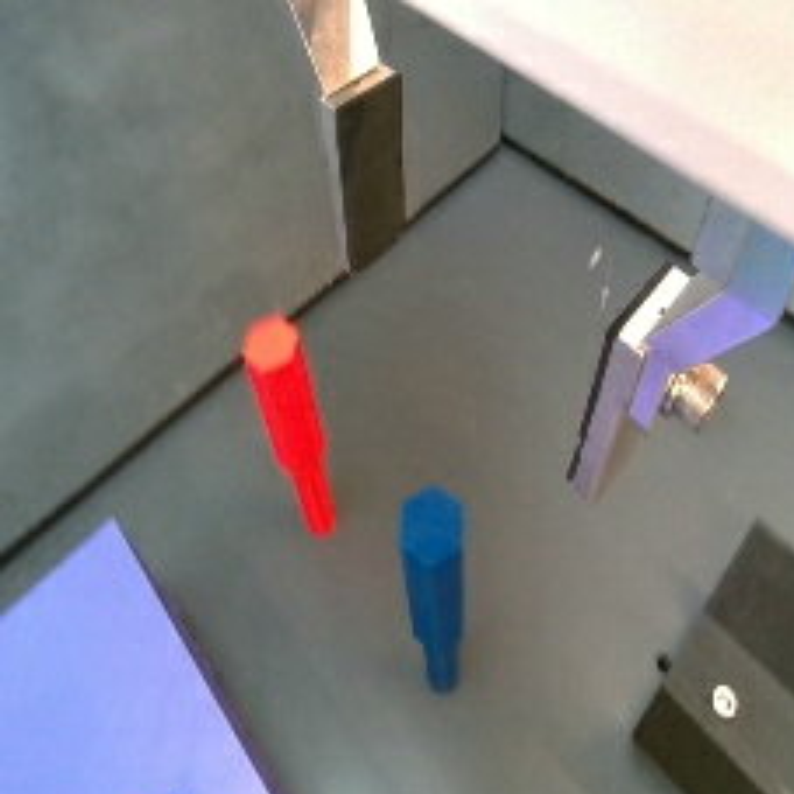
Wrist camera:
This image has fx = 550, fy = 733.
Input: camera to the red peg distance pls
Give it in inches. Roughly is fine. Just the number.
Output: 8
Input: The red peg — real length, in inches? Roughly is fine. Just the number.
Output: 4
Input: Could you tell me whether the red peg would fit into a gap 2 inches wide? Yes or no?
Output: Yes
